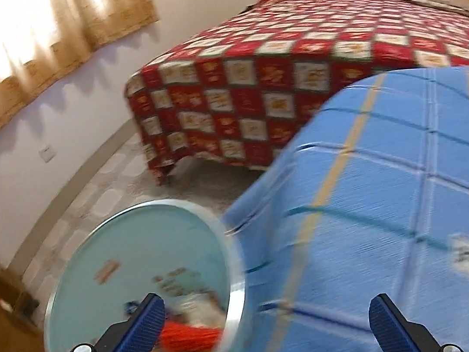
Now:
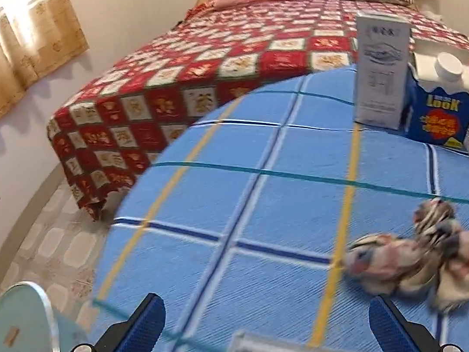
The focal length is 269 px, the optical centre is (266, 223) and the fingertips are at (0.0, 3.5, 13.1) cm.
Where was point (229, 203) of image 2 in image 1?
[414, 147]
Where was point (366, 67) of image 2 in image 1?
out of view
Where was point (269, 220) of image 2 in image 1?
[448, 163]
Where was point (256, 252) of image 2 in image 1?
[447, 183]
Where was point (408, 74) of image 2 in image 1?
out of view
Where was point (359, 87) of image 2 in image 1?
out of view
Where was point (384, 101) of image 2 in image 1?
out of view
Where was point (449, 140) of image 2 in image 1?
out of view
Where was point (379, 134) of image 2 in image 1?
out of view
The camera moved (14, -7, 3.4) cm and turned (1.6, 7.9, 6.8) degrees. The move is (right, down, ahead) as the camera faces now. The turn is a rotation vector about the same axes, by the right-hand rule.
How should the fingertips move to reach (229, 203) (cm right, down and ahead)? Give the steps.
Match in image 1: (414, 147)
Lens distortion: too large to triangulate
Depth ≈ 22.3 cm
Right of the camera = (x − centre x) × depth ÷ focal length = (229 − 266) × 22.3 ÷ 269 = -3.1 cm
Down from the camera = (y − centre y) × depth ÷ focal length = (203 − 223) × 22.3 ÷ 269 = -1.7 cm
Offset = (right, down, depth) − fingertips = (-3.1, -1.7, 22.3) − (0.0, 3.5, 13.1) = (-3.1, -5.2, 9.2) cm
Would closing now pinch that exact spot? no
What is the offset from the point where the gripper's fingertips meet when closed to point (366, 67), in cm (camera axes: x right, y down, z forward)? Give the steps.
Match in image 1: out of view, so can't triangulate
Depth ≈ 23.0 cm
Right of the camera ≈ 10.4 cm
Down from the camera ≈ -16.2 cm
Offset = (right, down, depth) − fingertips = (10.4, -16.2, 23.0) − (0.0, 3.5, 13.1) = (10.4, -19.7, 9.9) cm
Would closing now pinch that exact spot? no
